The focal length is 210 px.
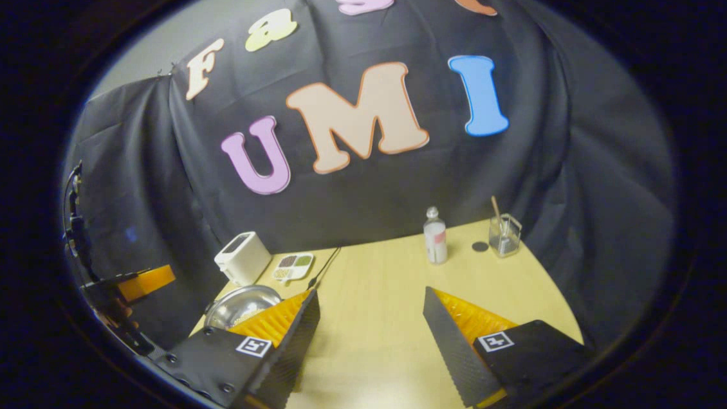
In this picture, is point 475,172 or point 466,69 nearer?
point 466,69

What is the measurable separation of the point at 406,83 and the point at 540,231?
0.655m

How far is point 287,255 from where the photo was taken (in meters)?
0.765

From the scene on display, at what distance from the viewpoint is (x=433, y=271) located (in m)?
0.515

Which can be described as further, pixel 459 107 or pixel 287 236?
pixel 287 236

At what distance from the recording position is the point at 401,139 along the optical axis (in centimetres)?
56.4

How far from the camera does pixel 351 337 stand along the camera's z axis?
367 millimetres

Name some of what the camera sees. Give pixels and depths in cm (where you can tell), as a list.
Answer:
- small bottle (435, 236): 50.8 cm
- glass jar (504, 235)
- pot (239, 305): 45.7 cm

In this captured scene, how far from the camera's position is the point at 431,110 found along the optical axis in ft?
1.645

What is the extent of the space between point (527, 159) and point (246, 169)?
970mm

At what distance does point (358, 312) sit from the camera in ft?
1.432

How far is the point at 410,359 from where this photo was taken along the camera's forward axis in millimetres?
282

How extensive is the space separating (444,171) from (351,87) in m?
0.401

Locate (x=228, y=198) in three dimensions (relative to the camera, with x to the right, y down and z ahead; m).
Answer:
(-0.563, -0.031, 0.724)

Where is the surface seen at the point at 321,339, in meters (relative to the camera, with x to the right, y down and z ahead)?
(-0.100, 0.352, 0.371)

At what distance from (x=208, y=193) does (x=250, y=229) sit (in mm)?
267

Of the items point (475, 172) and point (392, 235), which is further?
point (392, 235)

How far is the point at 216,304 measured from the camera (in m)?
0.420
